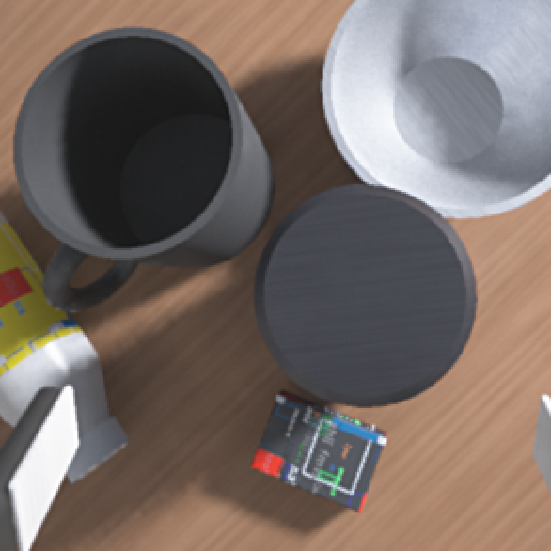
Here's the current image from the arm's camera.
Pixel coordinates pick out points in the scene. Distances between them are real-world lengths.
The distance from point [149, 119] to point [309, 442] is 169 mm.
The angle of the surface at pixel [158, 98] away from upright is 1 degree.
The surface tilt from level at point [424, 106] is 0 degrees.
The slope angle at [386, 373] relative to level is 0 degrees.
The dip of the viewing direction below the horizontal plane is 82 degrees.
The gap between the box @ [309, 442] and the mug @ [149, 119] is 66 mm.
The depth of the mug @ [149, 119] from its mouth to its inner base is 99 mm.
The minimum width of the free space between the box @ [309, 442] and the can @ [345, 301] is 17 mm.
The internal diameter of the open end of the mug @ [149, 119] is 77 mm.
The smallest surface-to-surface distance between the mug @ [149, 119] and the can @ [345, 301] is 20 mm.
